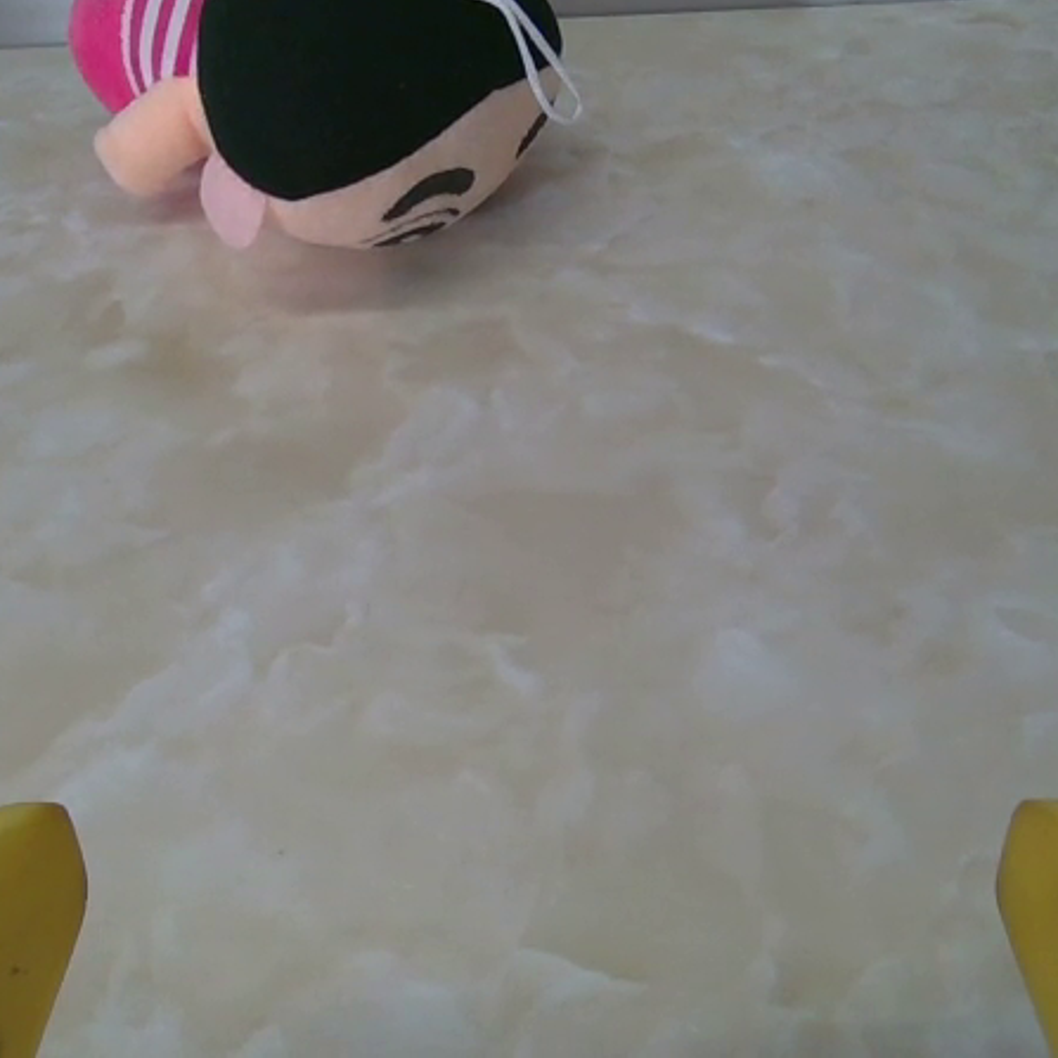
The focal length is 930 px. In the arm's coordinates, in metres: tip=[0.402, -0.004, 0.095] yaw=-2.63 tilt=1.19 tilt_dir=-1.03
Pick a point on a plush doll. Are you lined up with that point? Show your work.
Plush doll: pixel (337, 76)
Where the gripper would land, going straight down: (573, 1044)
Error right in the image ≈ -0.054 m
Error up in the image ≈ 0.210 m
Image right, in the arm's axes = (cos(yaw), sin(yaw)) = (cos(-2.63), sin(-2.63)) = (-0.872, -0.490)
Image up, in the arm's axes = (-sin(yaw), cos(yaw)) = (0.490, -0.872)
Move = error right × image right + error up × image up = -0.054 × (-0.872, -0.490) + 0.210 × (0.490, -0.872) = (0.150, -0.157) m
Target = tip + move = (0.402, -0.004) + (0.150, -0.157) = (0.552, -0.161) m
Length of the move = √(0.150² + (-0.157)²) = 0.217 m
Lined up (within 0.02 m)? 0.217 ≥ 0.02, so no
